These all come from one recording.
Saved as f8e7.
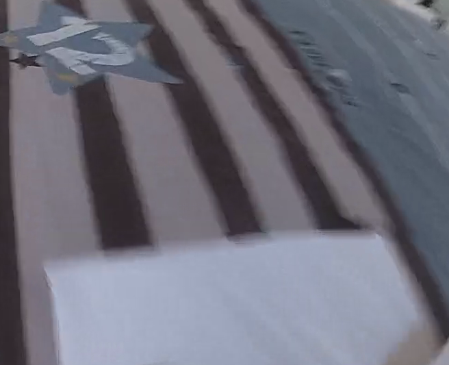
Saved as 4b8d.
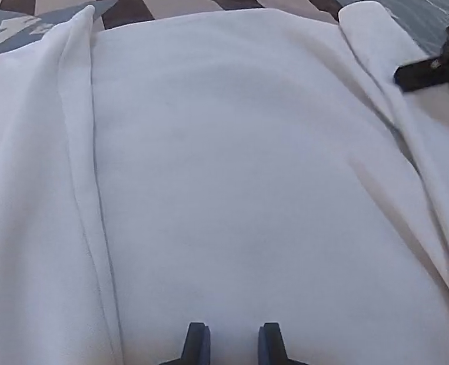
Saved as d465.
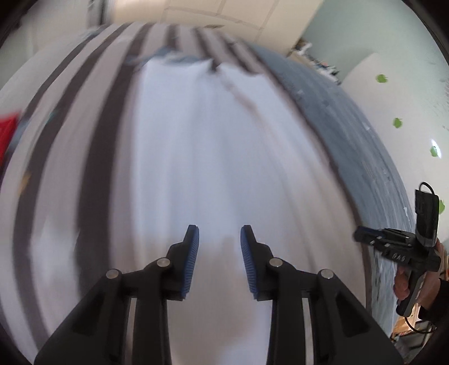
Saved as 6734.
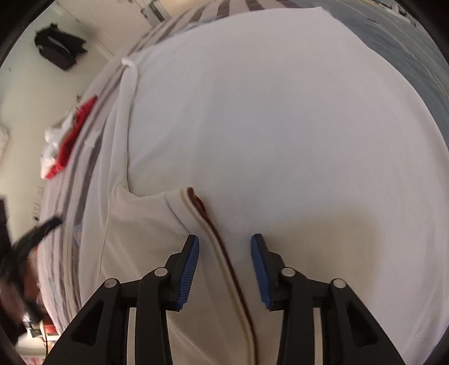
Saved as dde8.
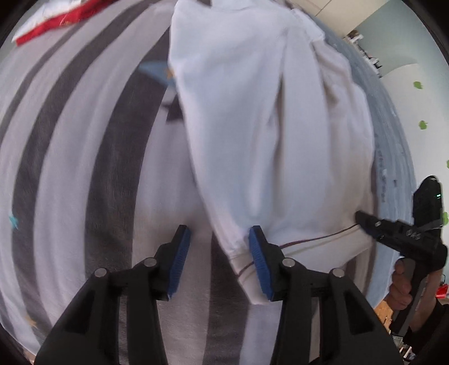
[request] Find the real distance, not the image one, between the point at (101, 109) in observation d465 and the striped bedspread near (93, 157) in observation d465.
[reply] Somewhere around 9.5 cm.
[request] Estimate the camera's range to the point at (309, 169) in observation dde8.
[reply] Somewhere near 13.8 cm.
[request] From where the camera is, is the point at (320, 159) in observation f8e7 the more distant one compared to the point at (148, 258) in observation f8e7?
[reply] yes
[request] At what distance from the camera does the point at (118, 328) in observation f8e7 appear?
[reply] 25.0 cm.
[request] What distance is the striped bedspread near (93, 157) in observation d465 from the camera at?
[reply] About 17.6 cm from the camera.
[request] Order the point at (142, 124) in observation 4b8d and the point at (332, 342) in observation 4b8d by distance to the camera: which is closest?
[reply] That would be the point at (332, 342) in observation 4b8d.
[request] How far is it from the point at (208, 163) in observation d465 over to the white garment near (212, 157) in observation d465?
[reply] 1.3 cm or so.
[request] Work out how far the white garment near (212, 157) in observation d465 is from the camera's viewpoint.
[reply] The camera is 21.4 cm from the white garment near (212, 157) in observation d465.
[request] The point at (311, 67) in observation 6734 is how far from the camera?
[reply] That's 14.7 cm.
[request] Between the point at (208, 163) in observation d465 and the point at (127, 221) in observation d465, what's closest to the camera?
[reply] It's the point at (127, 221) in observation d465.
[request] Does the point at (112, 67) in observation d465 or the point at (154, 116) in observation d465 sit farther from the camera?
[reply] The point at (112, 67) in observation d465, by depth.
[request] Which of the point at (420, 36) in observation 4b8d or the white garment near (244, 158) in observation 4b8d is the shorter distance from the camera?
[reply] The white garment near (244, 158) in observation 4b8d is nearer the lens.
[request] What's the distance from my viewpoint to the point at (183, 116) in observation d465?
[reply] Close to 22.9 cm.
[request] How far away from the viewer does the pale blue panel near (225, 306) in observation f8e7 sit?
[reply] It's about 28.8 cm away.
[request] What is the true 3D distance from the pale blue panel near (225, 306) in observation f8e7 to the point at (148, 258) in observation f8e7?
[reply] About 6.5 cm.
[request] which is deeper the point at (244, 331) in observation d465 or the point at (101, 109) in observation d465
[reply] The point at (101, 109) in observation d465 is more distant.
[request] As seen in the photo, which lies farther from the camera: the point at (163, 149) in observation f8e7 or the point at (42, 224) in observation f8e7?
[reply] the point at (163, 149) in observation f8e7
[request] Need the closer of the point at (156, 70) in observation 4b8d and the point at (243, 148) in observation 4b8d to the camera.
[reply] The point at (243, 148) in observation 4b8d is nearer.
